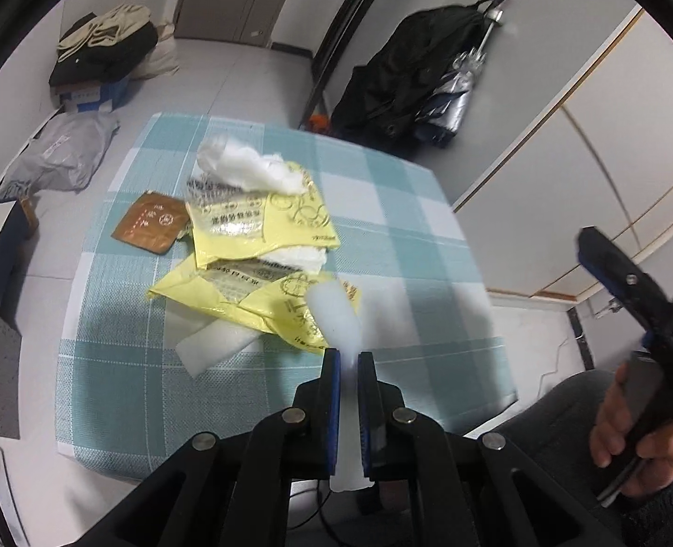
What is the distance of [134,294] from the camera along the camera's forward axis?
174 millimetres

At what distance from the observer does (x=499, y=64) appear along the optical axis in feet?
1.185

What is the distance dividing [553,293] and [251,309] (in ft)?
4.531

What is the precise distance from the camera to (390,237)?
12.47 inches

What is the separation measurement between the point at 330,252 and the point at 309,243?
49 mm

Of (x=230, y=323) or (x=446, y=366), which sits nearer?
(x=230, y=323)

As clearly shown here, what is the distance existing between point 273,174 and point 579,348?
1.931m

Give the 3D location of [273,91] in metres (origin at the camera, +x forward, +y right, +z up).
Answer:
(1.297, -0.342, 0.981)

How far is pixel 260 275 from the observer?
0.608 ft

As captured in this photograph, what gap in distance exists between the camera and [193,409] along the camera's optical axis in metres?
0.155

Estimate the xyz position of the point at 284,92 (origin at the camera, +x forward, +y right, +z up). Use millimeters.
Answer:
(1328, -290, 990)

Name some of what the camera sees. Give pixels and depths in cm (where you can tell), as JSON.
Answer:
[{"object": "grey bag", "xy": [62, 153]}, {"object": "checked table", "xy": [408, 214], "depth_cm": 35.5}, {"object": "folded white tissue", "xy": [212, 350], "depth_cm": 15.0}, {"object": "crumpled white tissue", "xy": [244, 165], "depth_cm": 20.5}, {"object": "brown packet", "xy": [149, 223], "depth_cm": 19.9}]

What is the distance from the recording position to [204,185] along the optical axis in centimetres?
19.8

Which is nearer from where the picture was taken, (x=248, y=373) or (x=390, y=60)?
(x=248, y=373)

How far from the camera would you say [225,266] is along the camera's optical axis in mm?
184

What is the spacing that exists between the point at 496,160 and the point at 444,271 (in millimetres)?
242

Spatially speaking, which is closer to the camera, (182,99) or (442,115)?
(442,115)

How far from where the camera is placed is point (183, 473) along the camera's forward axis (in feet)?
0.159
